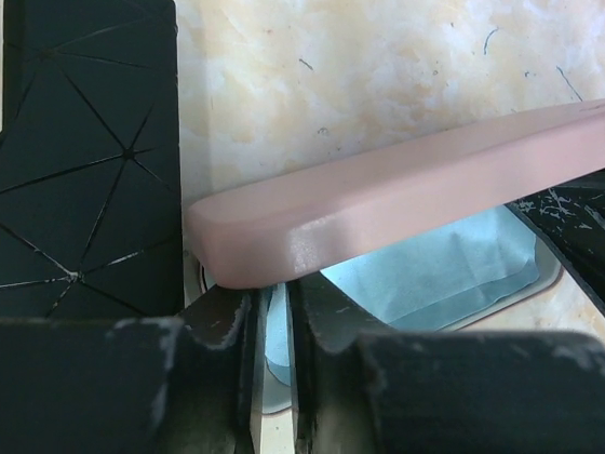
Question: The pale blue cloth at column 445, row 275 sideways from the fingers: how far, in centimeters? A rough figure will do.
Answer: 8cm to the right, approximately.

